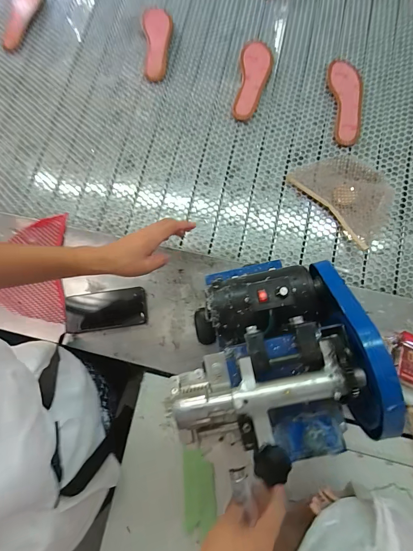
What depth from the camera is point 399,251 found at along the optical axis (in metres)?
0.639

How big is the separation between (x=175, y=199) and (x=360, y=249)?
0.419 metres

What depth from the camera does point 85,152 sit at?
738 millimetres

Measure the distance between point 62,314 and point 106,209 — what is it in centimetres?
25.1

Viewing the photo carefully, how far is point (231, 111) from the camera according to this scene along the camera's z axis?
735 mm

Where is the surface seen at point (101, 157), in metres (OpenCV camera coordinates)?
(-0.255, -0.284, 0.736)

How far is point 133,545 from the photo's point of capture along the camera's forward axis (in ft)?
1.780

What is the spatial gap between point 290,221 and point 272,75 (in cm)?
38.4

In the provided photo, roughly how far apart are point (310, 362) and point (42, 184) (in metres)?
0.704

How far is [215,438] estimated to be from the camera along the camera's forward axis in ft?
1.272

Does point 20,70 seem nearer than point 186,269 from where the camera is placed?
No

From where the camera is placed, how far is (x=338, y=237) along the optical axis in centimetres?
65.3

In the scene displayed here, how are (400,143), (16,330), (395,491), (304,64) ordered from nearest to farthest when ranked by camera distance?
1. (395,491)
2. (16,330)
3. (400,143)
4. (304,64)

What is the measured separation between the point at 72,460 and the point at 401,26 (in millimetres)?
1179

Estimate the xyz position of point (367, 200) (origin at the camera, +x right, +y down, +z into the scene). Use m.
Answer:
(0.348, -0.164, 0.661)

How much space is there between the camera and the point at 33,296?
2.083ft

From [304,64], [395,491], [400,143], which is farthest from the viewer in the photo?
[304,64]

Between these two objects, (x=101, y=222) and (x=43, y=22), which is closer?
(x=101, y=222)

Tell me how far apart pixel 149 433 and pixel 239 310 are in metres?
0.320

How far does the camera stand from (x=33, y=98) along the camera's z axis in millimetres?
790

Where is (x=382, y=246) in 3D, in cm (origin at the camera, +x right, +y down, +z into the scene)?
(37.1, -6.1, 64.3)

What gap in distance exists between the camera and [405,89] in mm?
730

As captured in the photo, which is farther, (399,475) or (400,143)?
(400,143)
